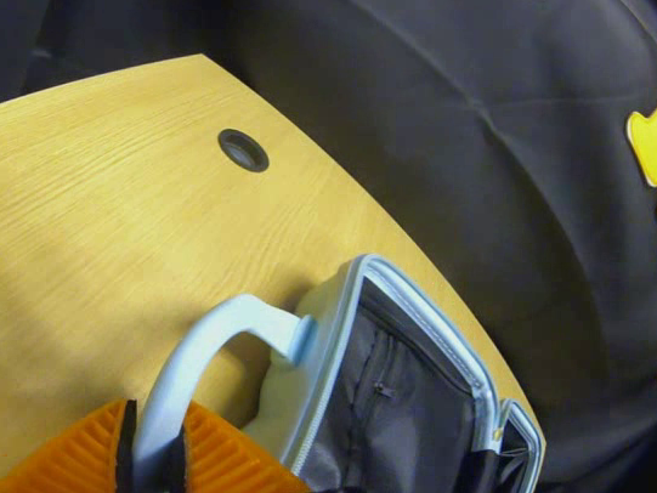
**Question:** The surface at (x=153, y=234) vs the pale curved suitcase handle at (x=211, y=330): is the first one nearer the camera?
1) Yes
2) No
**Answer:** 2

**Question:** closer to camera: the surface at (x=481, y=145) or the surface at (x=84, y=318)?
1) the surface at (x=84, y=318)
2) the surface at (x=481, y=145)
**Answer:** 1

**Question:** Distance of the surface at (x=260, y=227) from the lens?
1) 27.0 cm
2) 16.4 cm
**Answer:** 1

